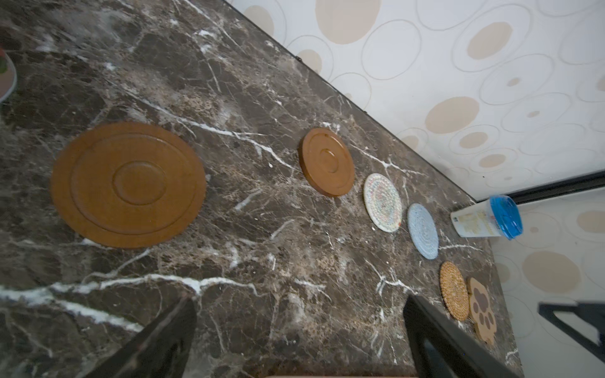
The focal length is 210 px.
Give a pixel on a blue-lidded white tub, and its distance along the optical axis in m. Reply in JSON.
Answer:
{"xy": [487, 218], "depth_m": 0.480}

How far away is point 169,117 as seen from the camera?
0.763 feet

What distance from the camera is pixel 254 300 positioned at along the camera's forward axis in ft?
0.731

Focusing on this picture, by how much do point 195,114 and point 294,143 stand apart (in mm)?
137

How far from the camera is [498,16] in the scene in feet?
1.099

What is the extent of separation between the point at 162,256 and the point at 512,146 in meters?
0.777

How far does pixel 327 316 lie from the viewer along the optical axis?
0.264m

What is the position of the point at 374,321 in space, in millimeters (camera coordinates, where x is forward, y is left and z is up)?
(304, -106, -177)

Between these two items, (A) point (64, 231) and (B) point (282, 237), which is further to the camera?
(B) point (282, 237)

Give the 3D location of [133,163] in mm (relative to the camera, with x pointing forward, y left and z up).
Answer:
(194, 153, 22)

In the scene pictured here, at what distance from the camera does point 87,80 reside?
0.200 meters

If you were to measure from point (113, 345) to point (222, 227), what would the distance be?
11.4 cm

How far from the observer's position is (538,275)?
602 millimetres

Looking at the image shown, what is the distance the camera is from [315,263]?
277 millimetres

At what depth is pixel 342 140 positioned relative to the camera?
0.393 meters

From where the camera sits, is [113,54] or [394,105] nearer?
[113,54]

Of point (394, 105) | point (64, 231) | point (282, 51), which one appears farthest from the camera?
point (394, 105)

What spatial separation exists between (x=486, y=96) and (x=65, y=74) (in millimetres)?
662
